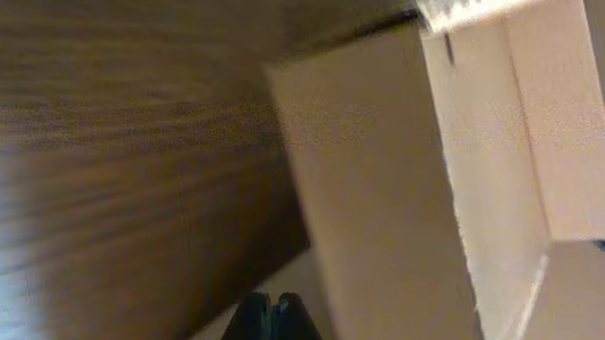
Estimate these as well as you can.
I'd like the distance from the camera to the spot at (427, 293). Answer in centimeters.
About 11 cm.
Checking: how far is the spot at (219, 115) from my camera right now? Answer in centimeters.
About 18 cm.
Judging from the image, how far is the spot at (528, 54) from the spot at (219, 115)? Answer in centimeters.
About 20 cm.
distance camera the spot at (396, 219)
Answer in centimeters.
About 11 cm.
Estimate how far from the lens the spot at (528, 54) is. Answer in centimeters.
About 29 cm.
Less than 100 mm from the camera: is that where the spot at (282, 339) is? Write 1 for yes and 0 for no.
1
